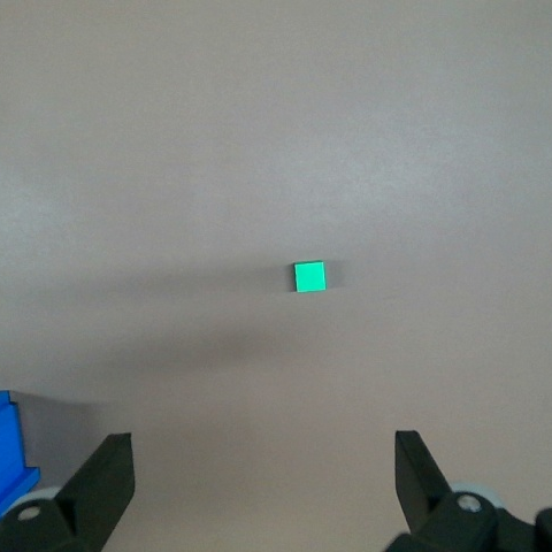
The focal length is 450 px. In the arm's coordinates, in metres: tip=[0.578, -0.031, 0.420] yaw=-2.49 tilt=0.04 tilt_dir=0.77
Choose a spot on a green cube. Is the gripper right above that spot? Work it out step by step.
Green cube: pixel (309, 270)
Going straight down, the gripper lands at: (294, 284)
Error right in the image ≈ 0.020 m
Error up in the image ≈ 0.020 m
Image right, in the arm's axes = (cos(yaw), sin(yaw)) = (cos(-2.49), sin(-2.49)) = (-0.795, -0.606)
Image up, in the arm's axes = (-sin(yaw), cos(yaw)) = (0.606, -0.795)
Move = error right × image right + error up × image up = 0.020 × (-0.795, -0.606) + 0.020 × (0.606, -0.795) = (-0.004, -0.028) m
Target = tip + move = (0.578, -0.031) + (-0.004, -0.028) = (0.574, -0.059) m
Distance to move = √((-0.004)² + (-0.028)²) = 0.028 m
Lined up (within 0.02 m)? 0.028 ≥ 0.02, so no
